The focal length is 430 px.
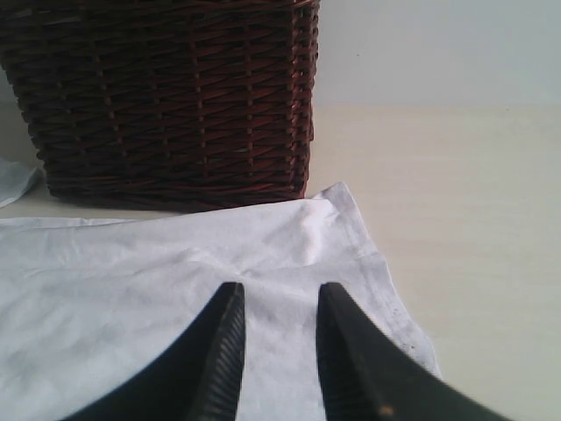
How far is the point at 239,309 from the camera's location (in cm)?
10.3

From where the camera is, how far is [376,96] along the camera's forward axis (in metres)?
0.695

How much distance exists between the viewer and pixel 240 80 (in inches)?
14.44

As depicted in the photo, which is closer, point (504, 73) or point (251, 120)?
point (251, 120)

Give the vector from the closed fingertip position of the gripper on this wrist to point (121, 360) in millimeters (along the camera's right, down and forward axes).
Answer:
(-110, 85, 185)

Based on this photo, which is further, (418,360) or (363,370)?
(418,360)

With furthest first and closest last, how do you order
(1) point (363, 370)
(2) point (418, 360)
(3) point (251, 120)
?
(3) point (251, 120) > (2) point (418, 360) > (1) point (363, 370)

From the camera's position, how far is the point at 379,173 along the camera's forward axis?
52.5cm

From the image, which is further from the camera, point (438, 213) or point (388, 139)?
point (388, 139)

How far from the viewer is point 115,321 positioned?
33.4 cm

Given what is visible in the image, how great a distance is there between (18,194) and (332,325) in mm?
486

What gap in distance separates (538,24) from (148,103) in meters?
0.556

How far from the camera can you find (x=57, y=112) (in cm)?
40.0

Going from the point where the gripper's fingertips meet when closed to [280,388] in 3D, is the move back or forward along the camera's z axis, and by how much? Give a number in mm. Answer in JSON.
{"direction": "forward", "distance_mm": 171}

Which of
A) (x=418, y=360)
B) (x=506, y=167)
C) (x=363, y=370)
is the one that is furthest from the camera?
(x=506, y=167)

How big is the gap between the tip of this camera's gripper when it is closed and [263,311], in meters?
0.230

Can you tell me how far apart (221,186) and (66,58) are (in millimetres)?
177

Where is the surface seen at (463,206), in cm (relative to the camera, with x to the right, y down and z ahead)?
(19.8, 1.3, 46.7)

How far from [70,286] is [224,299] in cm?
31.0

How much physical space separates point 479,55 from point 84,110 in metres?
0.551

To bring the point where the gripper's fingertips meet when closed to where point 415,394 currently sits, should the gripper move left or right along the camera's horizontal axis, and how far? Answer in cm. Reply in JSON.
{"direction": "right", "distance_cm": 2.2}

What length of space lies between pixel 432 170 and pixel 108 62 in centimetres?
37.7

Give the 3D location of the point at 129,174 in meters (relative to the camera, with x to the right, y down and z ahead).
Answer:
(-0.153, -0.021, 0.443)

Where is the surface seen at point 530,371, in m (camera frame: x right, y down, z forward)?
(0.176, 0.124, 0.305)

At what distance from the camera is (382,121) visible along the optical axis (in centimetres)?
64.5

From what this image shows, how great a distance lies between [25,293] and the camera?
1.170ft

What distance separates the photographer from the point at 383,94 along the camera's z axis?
2.268 feet
